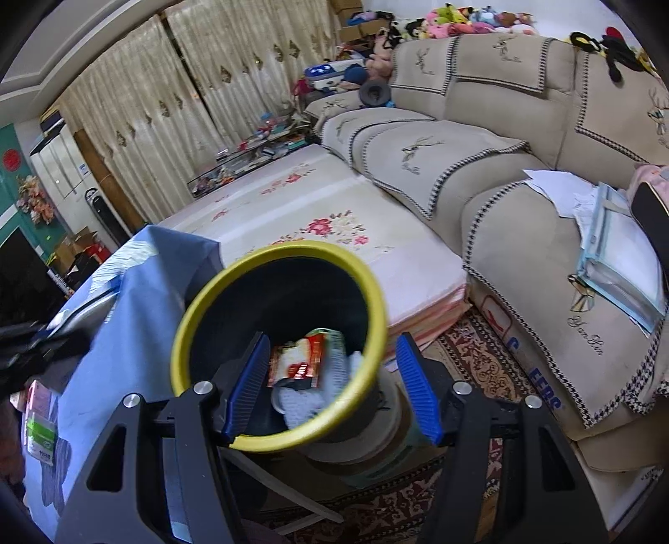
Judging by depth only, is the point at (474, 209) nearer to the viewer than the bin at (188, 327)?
no
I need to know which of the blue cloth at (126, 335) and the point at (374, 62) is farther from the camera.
the point at (374, 62)
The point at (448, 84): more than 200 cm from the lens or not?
no
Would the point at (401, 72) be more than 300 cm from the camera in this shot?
no
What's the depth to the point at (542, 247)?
44.0 cm
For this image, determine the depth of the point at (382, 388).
39.8 cm
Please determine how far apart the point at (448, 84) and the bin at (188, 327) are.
163.2 cm
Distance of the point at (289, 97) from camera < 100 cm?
no
